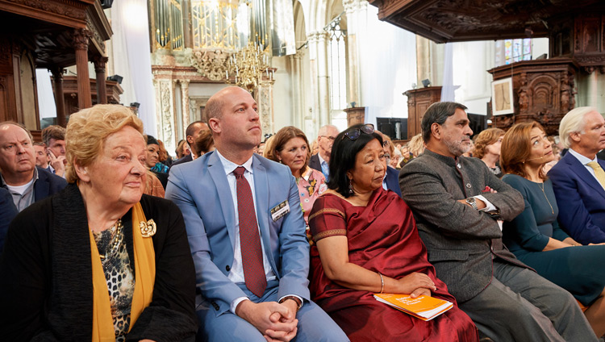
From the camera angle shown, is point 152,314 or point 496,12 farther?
point 496,12

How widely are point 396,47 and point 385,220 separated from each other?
495 inches

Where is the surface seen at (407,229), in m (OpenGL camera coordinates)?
(0.55, -0.31, -2.25)

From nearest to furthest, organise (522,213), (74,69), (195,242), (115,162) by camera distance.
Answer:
(115,162)
(195,242)
(522,213)
(74,69)

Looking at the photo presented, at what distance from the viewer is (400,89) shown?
564 inches

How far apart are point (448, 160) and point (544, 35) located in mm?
9288

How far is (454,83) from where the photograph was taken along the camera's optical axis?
16438 millimetres

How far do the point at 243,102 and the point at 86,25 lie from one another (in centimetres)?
582

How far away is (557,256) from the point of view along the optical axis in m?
2.62

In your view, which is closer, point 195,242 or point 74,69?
point 195,242

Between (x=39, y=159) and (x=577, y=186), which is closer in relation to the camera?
(x=577, y=186)

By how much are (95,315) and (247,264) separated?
72cm

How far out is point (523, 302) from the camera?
2.17 metres

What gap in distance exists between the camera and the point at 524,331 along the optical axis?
2098 millimetres

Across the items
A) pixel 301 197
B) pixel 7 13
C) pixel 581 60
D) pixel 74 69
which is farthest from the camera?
pixel 74 69

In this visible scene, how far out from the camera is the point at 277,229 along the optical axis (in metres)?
2.24

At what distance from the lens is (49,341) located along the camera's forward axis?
148 cm

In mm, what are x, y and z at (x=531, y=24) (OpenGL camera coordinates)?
(4861, 3101, -9078)

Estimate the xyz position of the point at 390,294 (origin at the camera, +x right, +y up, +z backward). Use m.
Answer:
(0.42, -0.59, -2.05)

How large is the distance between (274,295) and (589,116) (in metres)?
2.73

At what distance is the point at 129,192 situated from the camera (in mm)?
1617

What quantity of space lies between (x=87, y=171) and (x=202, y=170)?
648 mm

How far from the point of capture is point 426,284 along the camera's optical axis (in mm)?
2078
